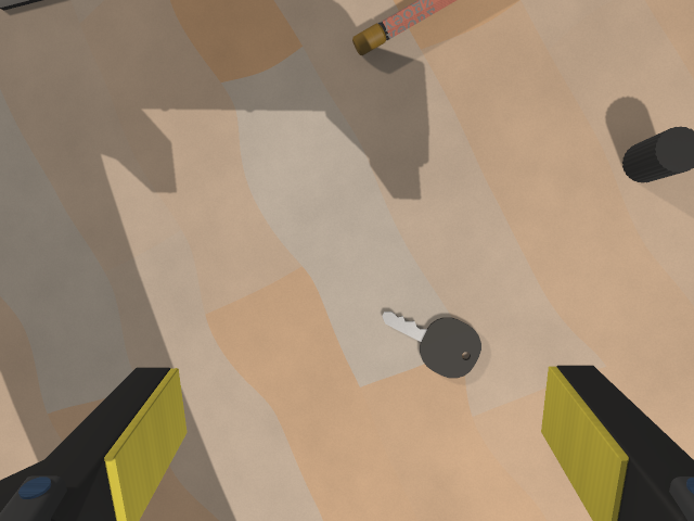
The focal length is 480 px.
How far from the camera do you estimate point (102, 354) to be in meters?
0.248

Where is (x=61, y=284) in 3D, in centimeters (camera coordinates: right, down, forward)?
(-15.0, 1.3, 25.0)

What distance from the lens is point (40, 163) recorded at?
250mm

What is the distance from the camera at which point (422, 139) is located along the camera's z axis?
23.0 cm

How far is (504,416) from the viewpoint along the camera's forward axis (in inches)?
8.99

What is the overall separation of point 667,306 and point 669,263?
0.79 inches

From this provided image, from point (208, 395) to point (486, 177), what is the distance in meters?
0.175

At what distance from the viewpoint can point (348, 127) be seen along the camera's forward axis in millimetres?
234

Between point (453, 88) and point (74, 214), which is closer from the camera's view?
point (453, 88)

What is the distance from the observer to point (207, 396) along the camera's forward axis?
0.797 ft

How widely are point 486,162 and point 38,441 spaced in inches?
10.69

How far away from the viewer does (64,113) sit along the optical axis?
0.815 feet

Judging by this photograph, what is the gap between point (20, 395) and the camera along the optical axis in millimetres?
253

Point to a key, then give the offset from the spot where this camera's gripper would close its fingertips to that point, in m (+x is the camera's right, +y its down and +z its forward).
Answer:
[441,343], offset (0.041, 0.003, 0.103)

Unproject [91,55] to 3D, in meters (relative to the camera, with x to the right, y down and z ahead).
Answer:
(-0.132, -0.106, 0.247)

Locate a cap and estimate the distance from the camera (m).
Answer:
(660,155), 0.193 m

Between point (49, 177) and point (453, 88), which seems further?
point (49, 177)

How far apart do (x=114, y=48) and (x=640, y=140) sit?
262 millimetres
